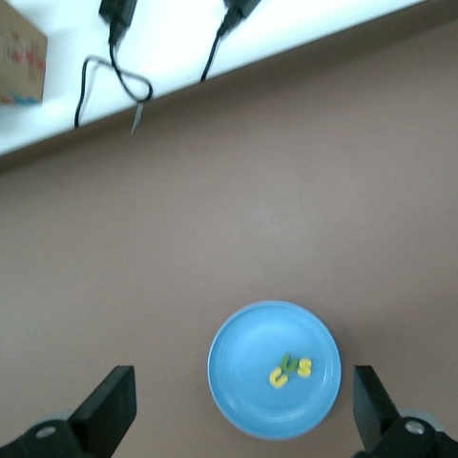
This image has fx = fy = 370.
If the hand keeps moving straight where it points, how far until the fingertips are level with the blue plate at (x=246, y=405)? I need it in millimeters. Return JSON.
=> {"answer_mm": 373}
